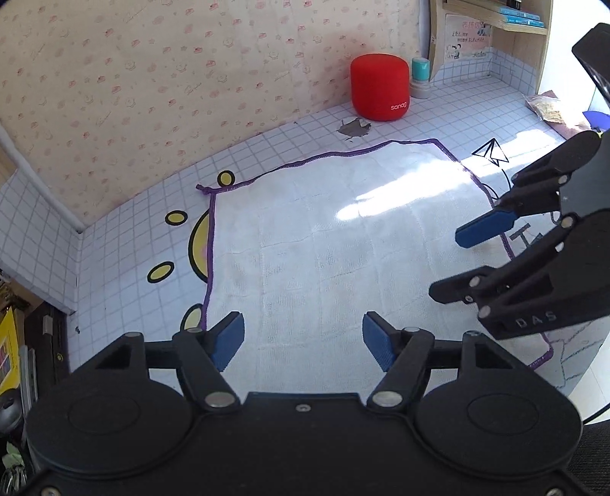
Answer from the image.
Q1. Locate a small teal-capped bottle with one point.
A1. (420,76)

Q2. What depth does the camera see the checked table cover located at (126,237) at? A rough figure will do. Answer in a sentence.
A2. The depth is 0.30 m.

Q3. Find a red speaker and give the pixel.
A3. (379,86)

Q4. Camera-wise, the white towel located at (324,248) or the surface at (124,453), which is closer? Answer in a sentence.
A4. The surface at (124,453) is closest.

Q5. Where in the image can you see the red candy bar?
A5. I can't spot any red candy bar.

